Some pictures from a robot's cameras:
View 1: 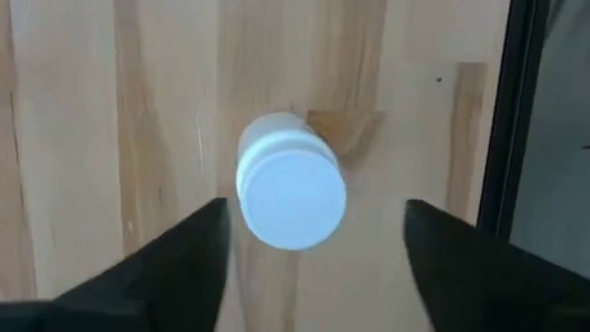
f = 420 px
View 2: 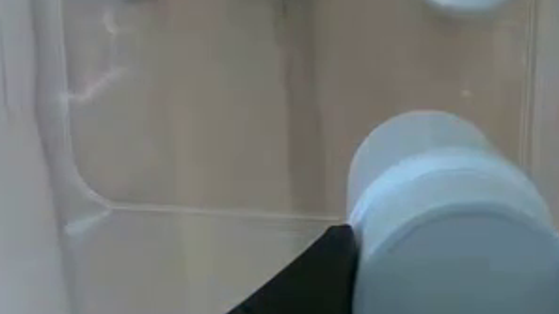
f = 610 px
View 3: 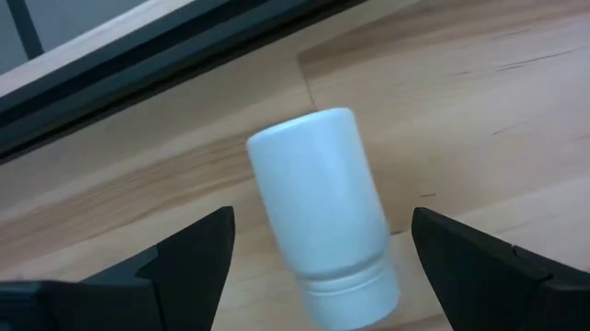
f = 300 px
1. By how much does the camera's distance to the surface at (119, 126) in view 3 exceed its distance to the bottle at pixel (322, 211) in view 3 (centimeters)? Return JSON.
{"estimate_cm": 4.4}
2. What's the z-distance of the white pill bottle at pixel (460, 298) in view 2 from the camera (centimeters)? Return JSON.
{"estimate_cm": 8.5}
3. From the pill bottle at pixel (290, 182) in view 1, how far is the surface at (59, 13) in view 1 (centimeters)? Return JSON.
{"estimate_cm": 12.9}
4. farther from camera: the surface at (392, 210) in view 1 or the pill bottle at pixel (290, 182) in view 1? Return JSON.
{"estimate": "surface at (392, 210) in view 1"}
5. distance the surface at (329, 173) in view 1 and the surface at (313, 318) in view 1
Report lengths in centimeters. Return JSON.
{"estimate_cm": 12.2}
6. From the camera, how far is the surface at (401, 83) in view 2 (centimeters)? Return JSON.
{"estimate_cm": 21.6}
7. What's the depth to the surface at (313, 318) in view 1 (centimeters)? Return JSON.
{"estimate_cm": 22.8}
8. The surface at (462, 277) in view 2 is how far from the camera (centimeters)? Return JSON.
{"estimate_cm": 8.4}
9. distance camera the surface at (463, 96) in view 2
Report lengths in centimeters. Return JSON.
{"estimate_cm": 21.0}
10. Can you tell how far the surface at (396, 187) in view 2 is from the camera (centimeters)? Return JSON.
{"estimate_cm": 9.9}
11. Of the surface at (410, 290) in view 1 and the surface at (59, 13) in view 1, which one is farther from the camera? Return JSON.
{"estimate": "surface at (410, 290) in view 1"}
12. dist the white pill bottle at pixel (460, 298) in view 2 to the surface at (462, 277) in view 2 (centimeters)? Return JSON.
{"estimate_cm": 0.3}
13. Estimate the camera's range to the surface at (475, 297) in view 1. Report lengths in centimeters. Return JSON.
{"estimate_cm": 7.6}
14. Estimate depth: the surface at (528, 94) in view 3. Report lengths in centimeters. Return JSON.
{"estimate_cm": 11.9}
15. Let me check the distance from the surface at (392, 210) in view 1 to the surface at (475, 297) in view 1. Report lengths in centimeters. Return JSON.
{"estimate_cm": 14.5}
